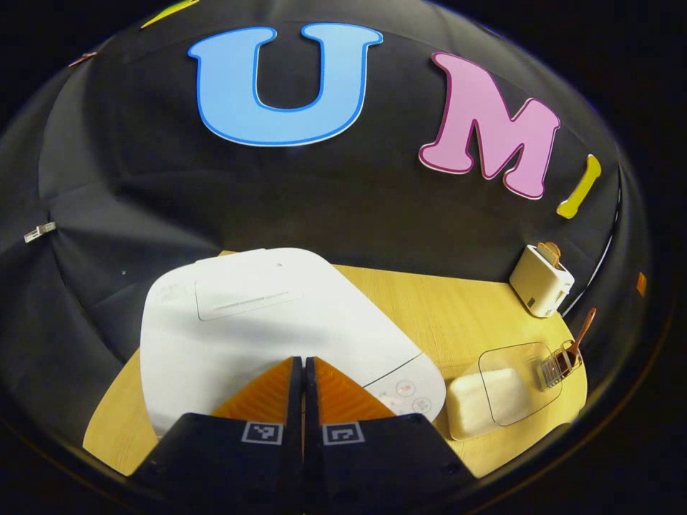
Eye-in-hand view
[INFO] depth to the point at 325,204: 18 in
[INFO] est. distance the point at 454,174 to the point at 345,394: 18 in
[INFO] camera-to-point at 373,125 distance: 13 in
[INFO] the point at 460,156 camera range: 14 in
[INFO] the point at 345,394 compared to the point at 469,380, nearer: the point at 345,394
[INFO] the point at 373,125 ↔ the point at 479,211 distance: 12 in
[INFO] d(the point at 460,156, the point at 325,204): 12 in
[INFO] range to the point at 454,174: 15 in
